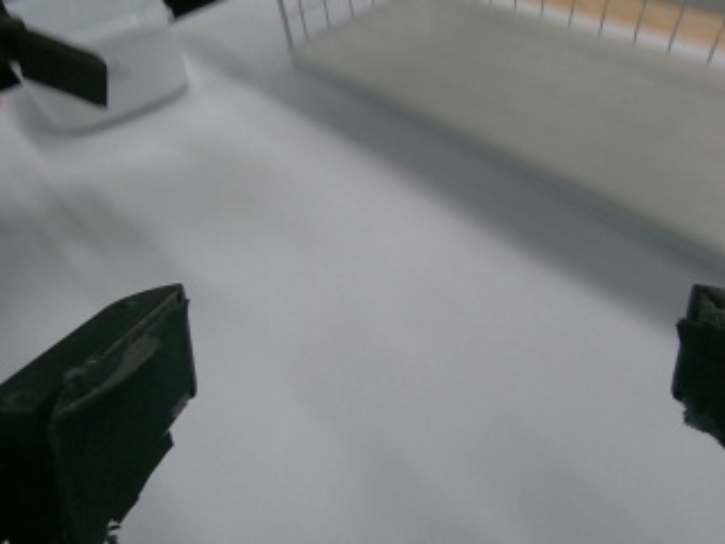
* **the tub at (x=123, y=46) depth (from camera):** 0.348 metres.
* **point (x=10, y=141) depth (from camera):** 0.381 metres.
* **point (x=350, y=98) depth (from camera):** 0.362 metres.
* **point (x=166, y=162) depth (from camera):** 0.340 metres.
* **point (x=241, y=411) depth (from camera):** 0.214 metres.
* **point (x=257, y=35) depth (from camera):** 0.451 metres.
